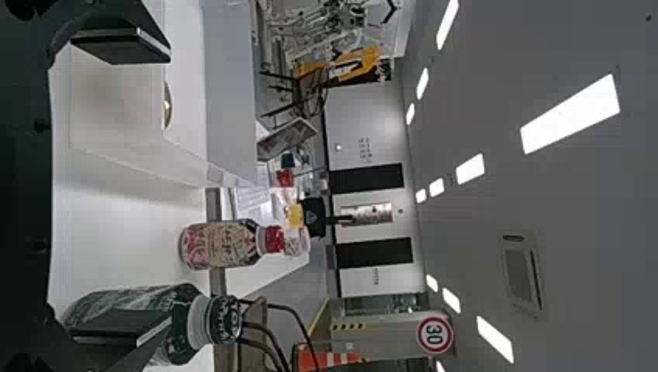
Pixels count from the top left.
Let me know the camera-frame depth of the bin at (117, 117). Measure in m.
0.29
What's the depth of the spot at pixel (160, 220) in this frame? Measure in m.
0.41
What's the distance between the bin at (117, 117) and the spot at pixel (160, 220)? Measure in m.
0.16
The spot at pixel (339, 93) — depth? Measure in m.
7.78
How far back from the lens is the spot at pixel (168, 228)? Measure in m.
0.43
